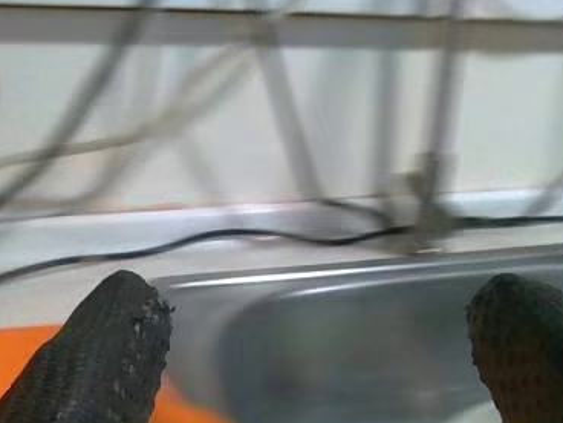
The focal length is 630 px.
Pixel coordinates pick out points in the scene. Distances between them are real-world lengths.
How far do you reckon the spot at column 211, row 216 is from the spot at column 175, row 167?
5.5cm
Determine the distance from the spot at column 297, row 103 to the spot at column 441, row 0.
15.0cm
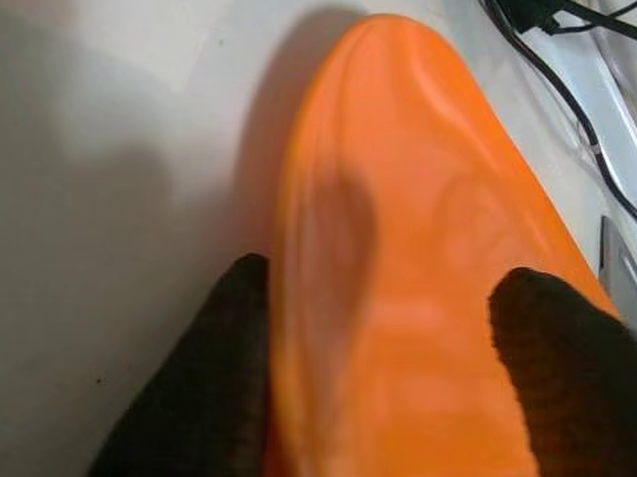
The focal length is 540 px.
How far do you reckon the spot at column 386, row 213 is from the spot at column 8, row 249?
9.6cm
Determine the distance from the spot at column 35, row 20 to the spot at column 123, row 52.
1.6cm
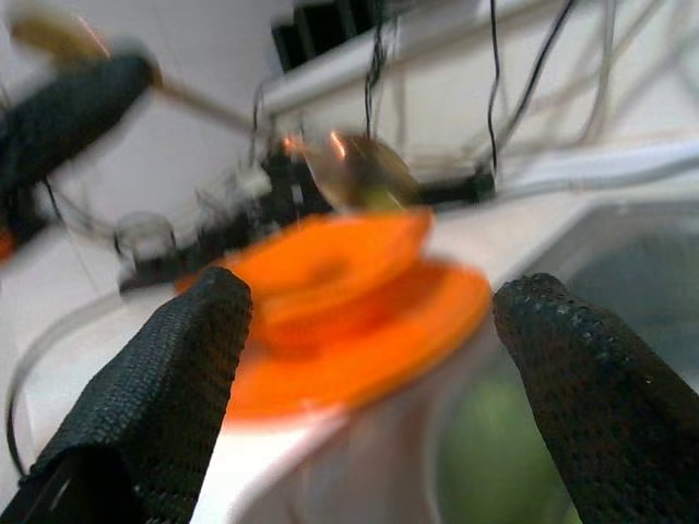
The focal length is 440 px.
How far do you reckon the spot at column 261, row 36 is from the spot at column 661, row 473?
99.5cm
Determine the distance from the spot at column 300, row 490 to the spot at column 605, row 393.
17.4cm
